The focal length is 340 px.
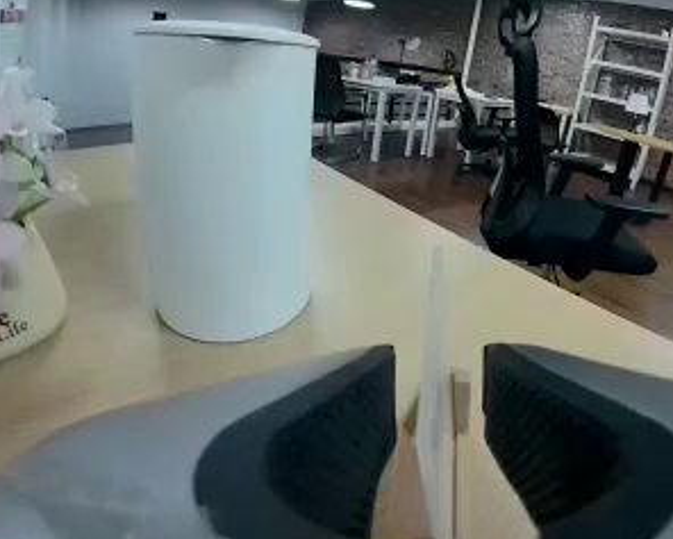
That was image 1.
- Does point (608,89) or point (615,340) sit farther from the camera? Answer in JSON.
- {"estimate": "point (608,89)"}
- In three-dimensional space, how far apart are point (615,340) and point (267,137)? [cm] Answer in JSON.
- {"estimate_cm": 35.2}
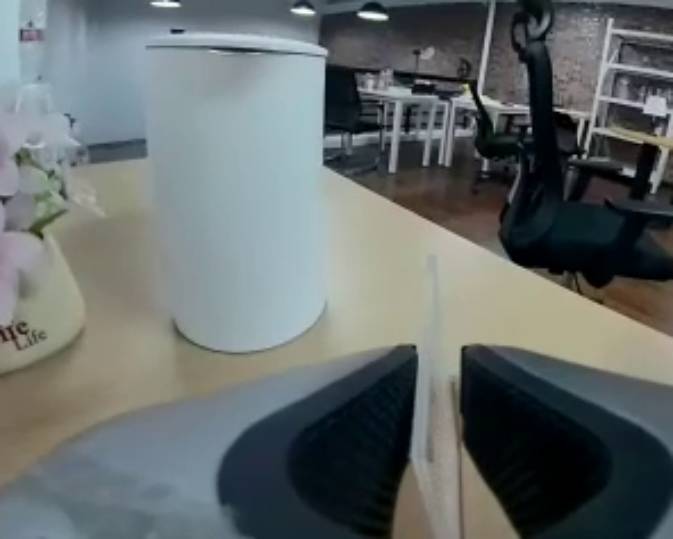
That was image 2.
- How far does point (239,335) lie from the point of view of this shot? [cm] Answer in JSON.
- {"estimate_cm": 26.9}
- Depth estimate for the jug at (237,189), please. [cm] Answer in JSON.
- {"estimate_cm": 21.3}
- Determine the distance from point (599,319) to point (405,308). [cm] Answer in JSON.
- {"estimate_cm": 19.8}
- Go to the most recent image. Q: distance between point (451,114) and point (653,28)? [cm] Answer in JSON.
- {"estimate_cm": 278.6}
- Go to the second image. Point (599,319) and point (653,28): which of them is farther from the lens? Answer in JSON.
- {"estimate": "point (653,28)"}
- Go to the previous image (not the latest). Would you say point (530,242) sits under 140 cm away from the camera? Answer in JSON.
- {"estimate": true}
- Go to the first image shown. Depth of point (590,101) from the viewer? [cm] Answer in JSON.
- {"estimate_cm": 306.0}
